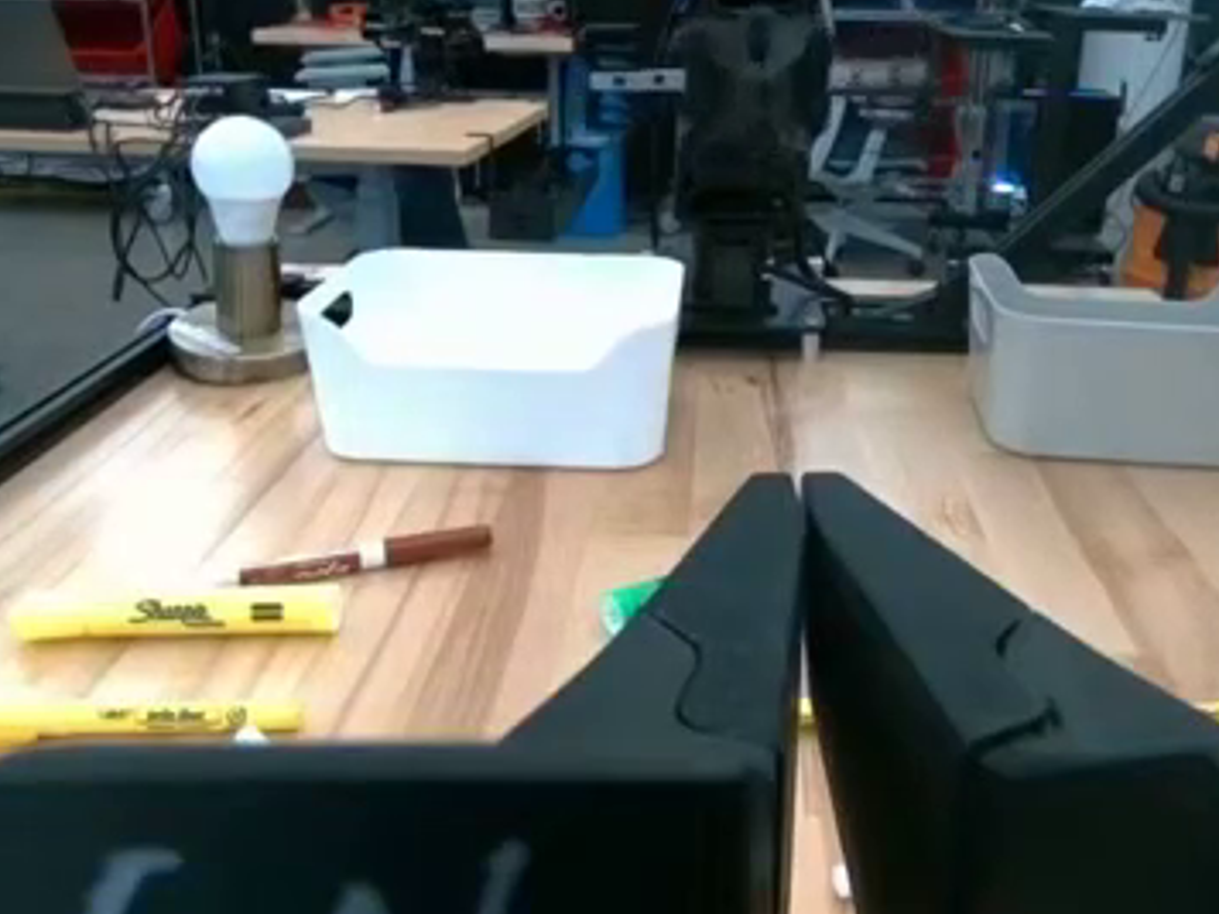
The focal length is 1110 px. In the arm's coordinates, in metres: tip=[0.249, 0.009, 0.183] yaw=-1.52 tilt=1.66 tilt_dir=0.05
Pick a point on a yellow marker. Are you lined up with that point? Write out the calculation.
Yellow marker: at (203, 614)
Going straight down, the gripper lands: below the image
Error right in the image ≈ -0.199 m
Error up in the image ≈ 0.286 m
Image right, in the arm's axes = (cos(yaw), sin(yaw)) = (cos(-1.52), sin(-1.52)) = (0.051, -0.999)
Image up, in the arm's axes = (-sin(yaw), cos(yaw)) = (0.999, 0.051)
Move = error right · image right + error up · image up = -0.199 · (0.051, -0.999) + 0.286 · (0.999, 0.051) = (0.276, 0.213) m
Goal = tip + move = (0.249, 0.009) + (0.276, 0.213) = (0.525, 0.222) m
Length of the move = √(0.276² + 0.213²) = 0.349 m
Lined up (within 0.02 m)? 0.349 ≥ 0.02, so no
